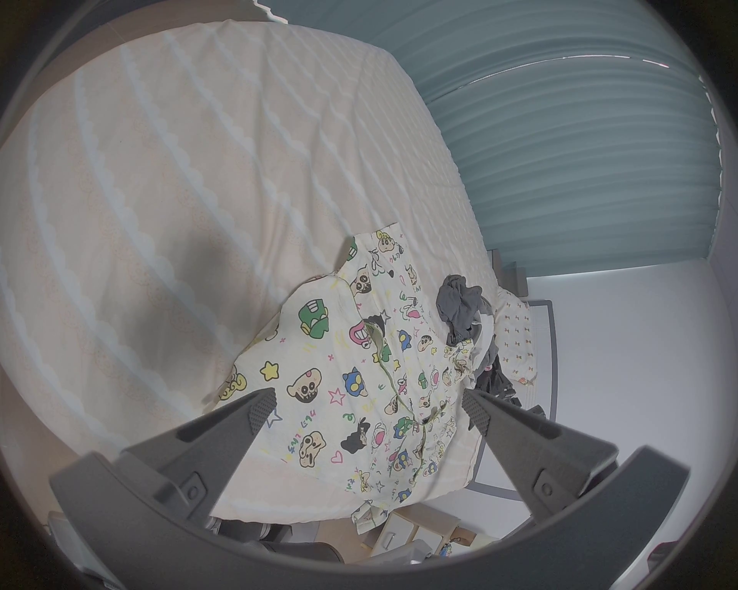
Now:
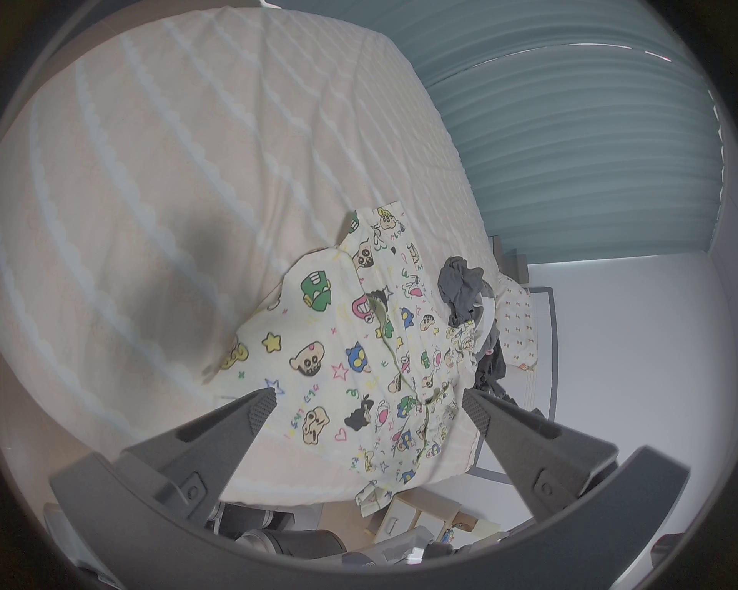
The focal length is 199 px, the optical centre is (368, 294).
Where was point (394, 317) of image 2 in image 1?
[392, 340]
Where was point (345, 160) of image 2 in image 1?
[344, 184]
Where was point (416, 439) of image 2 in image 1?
[413, 459]
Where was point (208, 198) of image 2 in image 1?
[206, 228]
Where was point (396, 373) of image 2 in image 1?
[393, 395]
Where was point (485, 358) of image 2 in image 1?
[484, 375]
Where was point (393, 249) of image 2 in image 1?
[391, 272]
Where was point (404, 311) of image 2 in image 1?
[401, 334]
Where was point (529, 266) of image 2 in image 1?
[529, 279]
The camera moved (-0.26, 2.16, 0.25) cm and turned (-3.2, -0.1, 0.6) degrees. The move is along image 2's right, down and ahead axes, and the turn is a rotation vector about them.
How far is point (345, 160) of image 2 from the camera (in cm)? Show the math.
Same point in image 1: (344, 184)
Lens distortion: too large to triangulate
Estimated depth ≈ 28.6 cm
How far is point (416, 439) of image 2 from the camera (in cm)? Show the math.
Same point in image 1: (413, 459)
Lens distortion: too large to triangulate
Estimated depth ≈ 38.6 cm
